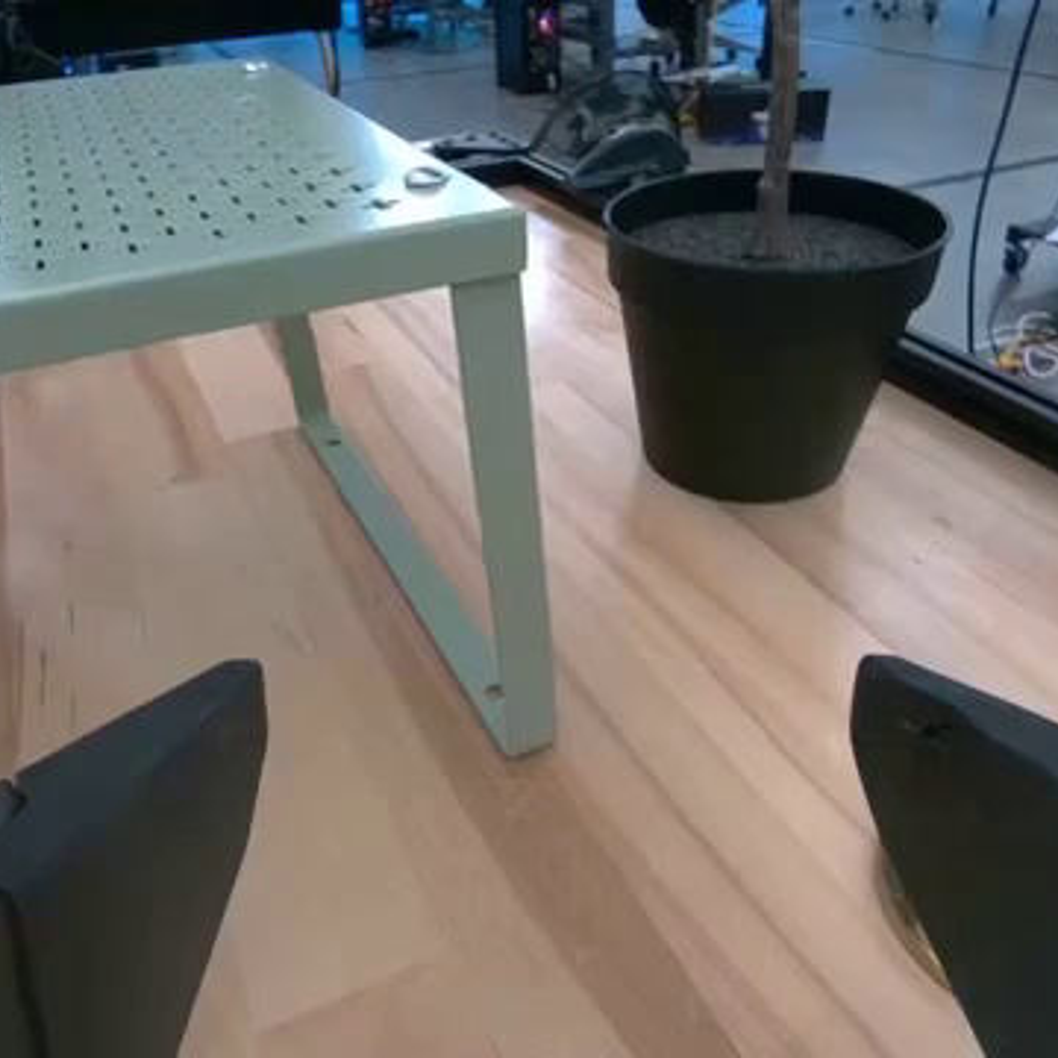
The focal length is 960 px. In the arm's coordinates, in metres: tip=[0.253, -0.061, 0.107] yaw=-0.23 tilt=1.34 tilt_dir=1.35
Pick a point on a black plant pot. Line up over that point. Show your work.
Black plant pot: pixel (759, 342)
Where the gripper would land: below the picture
Offset right in the picture ≈ 0.081 m
Offset up in the picture ≈ 0.214 m
Picture right, in the arm's axes = (cos(yaw), sin(yaw)) = (cos(-0.23), sin(-0.23)) = (0.974, -0.228)
Picture up, in the arm's axes = (-sin(yaw), cos(yaw)) = (0.228, 0.974)
Move = offset right · picture right + offset up · picture up = 0.081 · (0.974, -0.228) + 0.214 · (0.228, 0.974) = (0.128, 0.190) m
Goal = tip + move = (0.253, -0.061) + (0.128, 0.190) = (0.381, 0.129) m
Distance to move = √(0.128² + 0.190²) = 0.229 m
Lined up already (within 0.02 m)? 0.229 ≥ 0.02, so no
